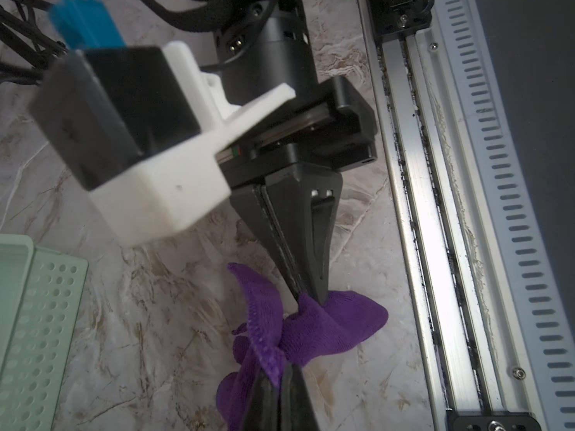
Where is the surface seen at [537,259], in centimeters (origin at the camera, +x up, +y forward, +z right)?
(-4.1, 26.1, 24.7)

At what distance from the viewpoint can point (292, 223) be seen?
5.69 inches

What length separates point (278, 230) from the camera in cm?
15.0

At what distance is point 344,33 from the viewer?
1.245 ft

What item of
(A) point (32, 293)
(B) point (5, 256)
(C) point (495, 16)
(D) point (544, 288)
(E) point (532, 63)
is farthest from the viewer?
(B) point (5, 256)

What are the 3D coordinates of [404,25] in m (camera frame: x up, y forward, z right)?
(0.228, 0.351, 0.151)

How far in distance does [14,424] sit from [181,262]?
23.5 centimetres

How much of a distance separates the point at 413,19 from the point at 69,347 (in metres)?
0.602

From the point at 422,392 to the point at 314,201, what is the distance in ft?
0.745

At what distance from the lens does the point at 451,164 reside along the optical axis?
30.2 centimetres

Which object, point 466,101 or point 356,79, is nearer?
point 466,101

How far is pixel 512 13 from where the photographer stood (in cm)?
34.0

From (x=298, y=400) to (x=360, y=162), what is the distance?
0.129 metres

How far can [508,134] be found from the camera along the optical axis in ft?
0.986

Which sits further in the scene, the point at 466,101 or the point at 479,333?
the point at 466,101

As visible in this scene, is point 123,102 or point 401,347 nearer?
point 123,102

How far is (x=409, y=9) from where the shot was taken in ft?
1.153

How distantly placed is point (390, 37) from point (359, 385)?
40.0cm

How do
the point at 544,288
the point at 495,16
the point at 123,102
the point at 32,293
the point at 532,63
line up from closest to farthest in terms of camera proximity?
the point at 123,102 < the point at 544,288 < the point at 32,293 < the point at 532,63 < the point at 495,16

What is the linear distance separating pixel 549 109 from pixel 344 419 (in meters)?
0.383

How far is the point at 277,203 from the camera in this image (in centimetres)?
14.2

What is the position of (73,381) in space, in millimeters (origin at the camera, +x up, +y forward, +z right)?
(-200, 317, -276)

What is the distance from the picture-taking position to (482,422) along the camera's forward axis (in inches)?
8.97
